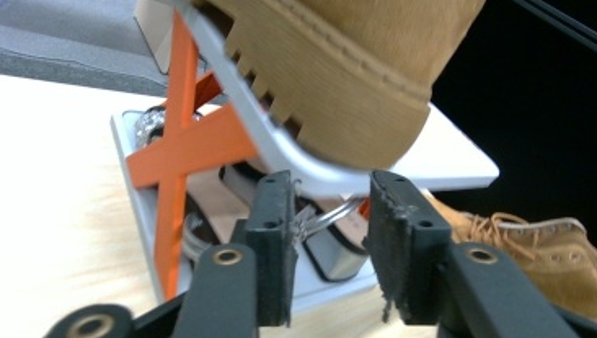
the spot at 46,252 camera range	9.5 inches
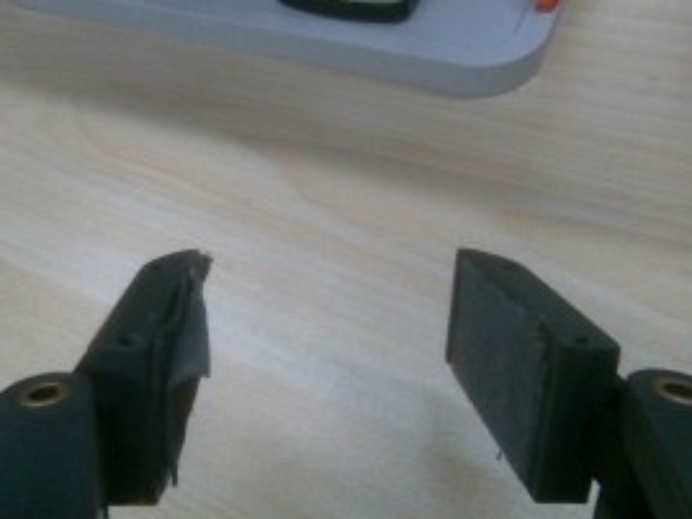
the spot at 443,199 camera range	6.4 inches
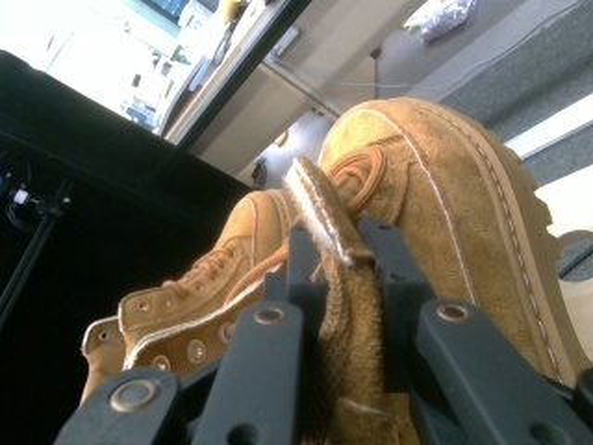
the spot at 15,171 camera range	48.1 inches
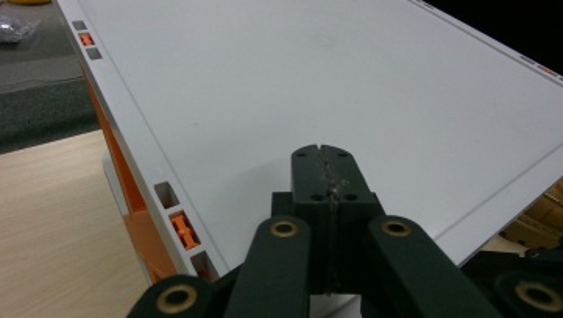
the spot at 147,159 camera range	4.2 inches
